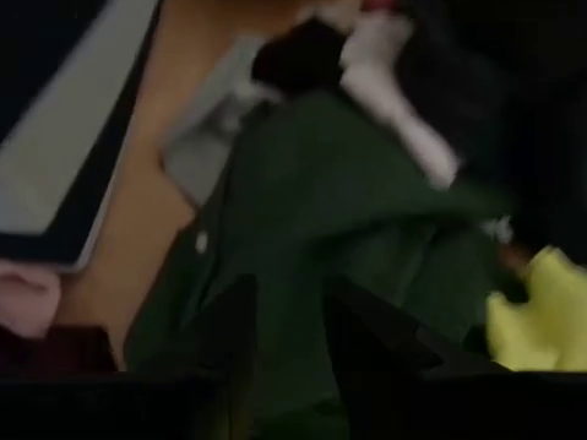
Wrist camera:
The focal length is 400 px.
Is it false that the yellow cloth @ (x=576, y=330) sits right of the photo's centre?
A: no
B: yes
A

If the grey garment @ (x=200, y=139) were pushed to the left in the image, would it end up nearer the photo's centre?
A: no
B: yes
A

